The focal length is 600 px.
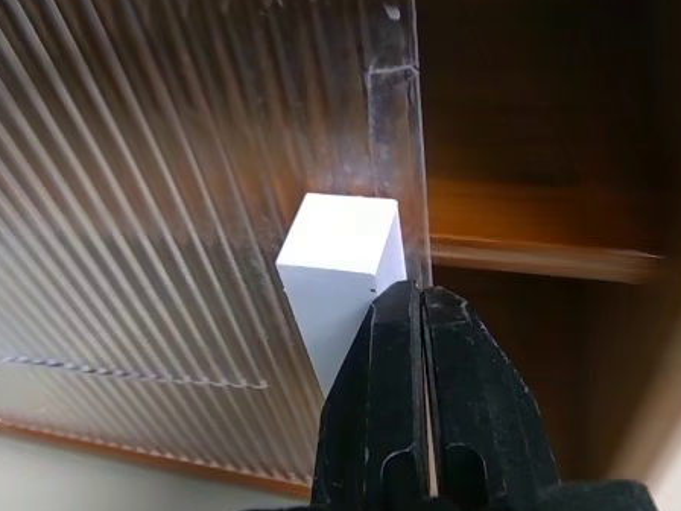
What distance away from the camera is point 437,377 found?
83 mm

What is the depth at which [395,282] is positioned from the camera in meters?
0.116

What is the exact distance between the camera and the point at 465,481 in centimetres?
7.1

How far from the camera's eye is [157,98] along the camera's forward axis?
0.409 ft

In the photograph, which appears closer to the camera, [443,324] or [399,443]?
[399,443]

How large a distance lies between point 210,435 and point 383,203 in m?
0.175

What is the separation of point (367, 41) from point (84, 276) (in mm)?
129

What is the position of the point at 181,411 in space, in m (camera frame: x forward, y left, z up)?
(0.246, 0.066, -0.065)

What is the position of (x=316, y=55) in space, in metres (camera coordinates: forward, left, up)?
(0.108, 0.004, 0.036)

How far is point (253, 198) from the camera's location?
135 millimetres

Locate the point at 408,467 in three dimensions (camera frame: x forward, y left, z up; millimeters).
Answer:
(71, -8, -25)

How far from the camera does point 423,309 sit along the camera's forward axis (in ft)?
0.342

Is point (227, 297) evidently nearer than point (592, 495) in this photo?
No

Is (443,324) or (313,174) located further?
(313,174)

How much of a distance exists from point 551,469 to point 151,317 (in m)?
0.154

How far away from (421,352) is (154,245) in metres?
0.104

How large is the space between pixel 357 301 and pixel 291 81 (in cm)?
4.3

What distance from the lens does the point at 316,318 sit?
120 mm

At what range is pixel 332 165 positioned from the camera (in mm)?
120

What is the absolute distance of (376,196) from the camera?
0.400 feet

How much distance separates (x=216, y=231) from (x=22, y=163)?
5.7cm

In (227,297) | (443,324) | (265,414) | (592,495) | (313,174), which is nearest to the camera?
(592,495)

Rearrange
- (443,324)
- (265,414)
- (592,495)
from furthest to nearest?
(265,414)
(443,324)
(592,495)
